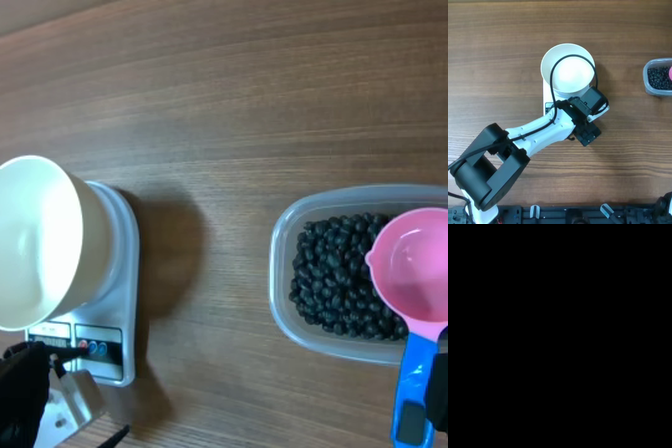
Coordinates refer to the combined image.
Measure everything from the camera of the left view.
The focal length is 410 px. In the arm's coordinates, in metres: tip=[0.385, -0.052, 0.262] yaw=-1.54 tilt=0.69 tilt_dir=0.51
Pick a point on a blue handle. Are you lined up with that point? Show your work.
Blue handle: at (414, 386)
Where the gripper would land if lowered straight down: (353, 319)
Gap right in the picture ≈ 0.039 m
Gap up in the picture ≈ -0.039 m
Picture right, in the arm's axes = (cos(yaw), sin(yaw)) = (cos(-1.54), sin(-1.54)) = (0.031, -1.000)
Picture up, in the arm's axes = (-sin(yaw), cos(yaw)) = (1.000, 0.031)
Move = gap right · picture right + gap up · picture up = 0.039 · (0.031, -1.000) + (-0.039) · (1.000, 0.031) = (-0.038, -0.040) m
Target = tip + move = (0.385, -0.052) + (-0.038, -0.040) = (0.347, -0.092) m
Distance to move = √((-0.038)² + (-0.040)²) = 0.055 m
Lined up (within 0.02 m)? 0.055 ≥ 0.02, so no
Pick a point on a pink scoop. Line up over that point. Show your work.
Pink scoop: at (434, 264)
Where the gripper would land if lowered straight down: (353, 319)
Gap right in the picture ≈ 0.057 m
Gap up in the picture ≈ 0.038 m
Picture right, in the arm's axes = (cos(yaw), sin(yaw)) = (cos(-1.54), sin(-1.54)) = (0.031, -1.000)
Picture up, in the arm's axes = (-sin(yaw), cos(yaw)) = (1.000, 0.031)
Move = gap right · picture right + gap up · picture up = 0.057 · (0.031, -1.000) + 0.038 · (1.000, 0.031) = (0.040, -0.056) m
Target = tip + move = (0.385, -0.052) + (0.040, -0.056) = (0.425, -0.108) m
Distance to move = √(0.040² + (-0.056)²) = 0.069 m
Lined up before the move (within 0.02 m)? 0.069 ≥ 0.02, so no
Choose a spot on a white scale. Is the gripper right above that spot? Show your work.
White scale: at (108, 326)
Where the gripper would land if lowered straight down: (353, 319)
Gap right in the picture ≈ -0.256 m
Gap up in the picture ≈ -0.016 m
Picture right, in the arm's axes = (cos(yaw), sin(yaw)) = (cos(-1.54), sin(-1.54)) = (0.031, -1.000)
Picture up, in the arm's axes = (-sin(yaw), cos(yaw)) = (1.000, 0.031)
Move = gap right · picture right + gap up · picture up = -0.256 · (0.031, -1.000) + (-0.016) · (1.000, 0.031) = (-0.024, 0.256) m
Target = tip + move = (0.385, -0.052) + (-0.024, 0.256) = (0.361, 0.204) m
Distance to move = √((-0.024)² + 0.256²) = 0.257 m
Lined up (within 0.02 m)? 0.257 ≥ 0.02, so no
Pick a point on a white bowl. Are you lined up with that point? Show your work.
White bowl: at (19, 243)
Where the gripper would land if lowered straight down: (353, 319)
Gap right in the picture ≈ -0.357 m
Gap up in the picture ≈ 0.072 m
Picture right, in the arm's axes = (cos(yaw), sin(yaw)) = (cos(-1.54), sin(-1.54)) = (0.031, -1.000)
Picture up, in the arm's axes = (-sin(yaw), cos(yaw)) = (1.000, 0.031)
Move = gap right · picture right + gap up · picture up = -0.357 · (0.031, -1.000) + 0.072 · (1.000, 0.031) = (0.061, 0.359) m
Target = tip + move = (0.385, -0.052) + (0.061, 0.359) = (0.446, 0.307) m
Distance to move = √(0.061² + 0.359²) = 0.364 m
Lined up (within 0.02 m)? 0.364 ≥ 0.02, so no
